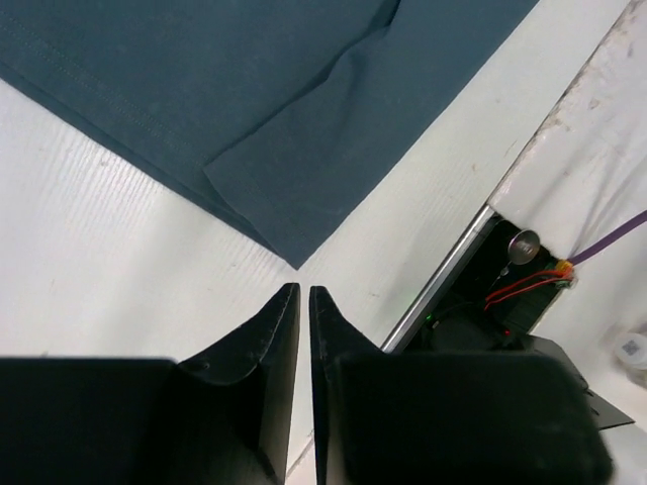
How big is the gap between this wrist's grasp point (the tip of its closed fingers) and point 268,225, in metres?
0.12

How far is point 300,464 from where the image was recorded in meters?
0.35

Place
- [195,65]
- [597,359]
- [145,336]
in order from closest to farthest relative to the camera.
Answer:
[195,65] < [145,336] < [597,359]

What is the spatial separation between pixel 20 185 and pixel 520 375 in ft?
0.91

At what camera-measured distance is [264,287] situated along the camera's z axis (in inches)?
11.28

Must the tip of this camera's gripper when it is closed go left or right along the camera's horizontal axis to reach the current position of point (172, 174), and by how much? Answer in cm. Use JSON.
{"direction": "left", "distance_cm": 8.3}

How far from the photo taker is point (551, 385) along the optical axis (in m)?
0.03

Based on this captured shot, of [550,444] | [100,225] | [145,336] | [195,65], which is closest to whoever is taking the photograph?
[550,444]

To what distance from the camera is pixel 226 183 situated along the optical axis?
9.67 inches

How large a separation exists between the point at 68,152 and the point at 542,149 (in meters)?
0.32

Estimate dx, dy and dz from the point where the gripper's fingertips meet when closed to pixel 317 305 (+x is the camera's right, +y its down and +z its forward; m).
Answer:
(0.005, 0.000, -0.032)

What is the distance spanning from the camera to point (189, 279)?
27.2cm

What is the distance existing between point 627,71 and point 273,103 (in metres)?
0.26

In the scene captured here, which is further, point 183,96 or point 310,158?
point 310,158

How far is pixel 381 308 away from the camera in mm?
316

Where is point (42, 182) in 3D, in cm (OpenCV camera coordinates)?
(-16.3, -3.9, 23.1)

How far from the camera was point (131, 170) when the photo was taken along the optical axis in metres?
0.24

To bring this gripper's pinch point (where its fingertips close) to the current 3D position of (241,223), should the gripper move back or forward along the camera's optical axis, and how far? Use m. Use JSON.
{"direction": "forward", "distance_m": 0.114}

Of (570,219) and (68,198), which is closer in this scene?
(68,198)

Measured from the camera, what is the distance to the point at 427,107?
262mm

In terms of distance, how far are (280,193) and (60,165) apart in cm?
13.1

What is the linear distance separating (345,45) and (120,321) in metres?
0.23

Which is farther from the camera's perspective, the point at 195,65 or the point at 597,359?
the point at 597,359

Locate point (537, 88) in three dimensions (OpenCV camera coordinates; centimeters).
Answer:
(15.4, -11.3, 27.6)

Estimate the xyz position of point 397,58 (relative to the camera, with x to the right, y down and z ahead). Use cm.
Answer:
(4.9, -12.0, 24.6)

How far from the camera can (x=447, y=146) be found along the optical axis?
27.7 cm

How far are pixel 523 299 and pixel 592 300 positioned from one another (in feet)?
0.26
